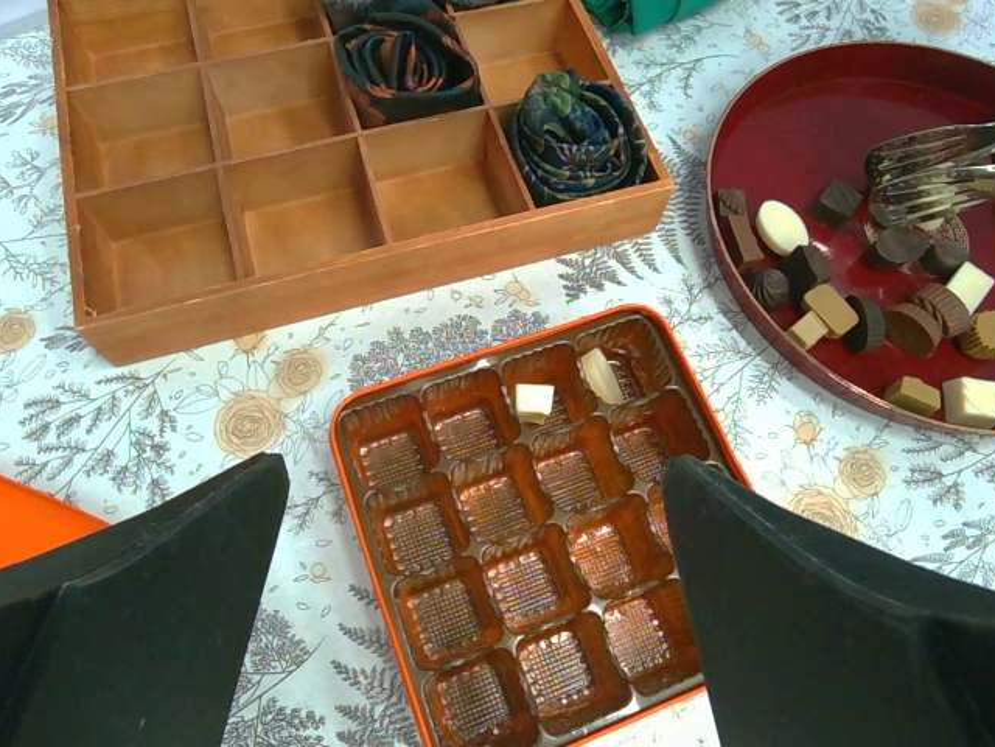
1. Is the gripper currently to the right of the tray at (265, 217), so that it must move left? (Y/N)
Y
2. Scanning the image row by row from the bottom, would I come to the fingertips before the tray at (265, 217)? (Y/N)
Y.
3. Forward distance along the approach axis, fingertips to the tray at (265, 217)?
Approximately 0.274 m.
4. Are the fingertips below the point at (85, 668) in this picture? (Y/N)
N.
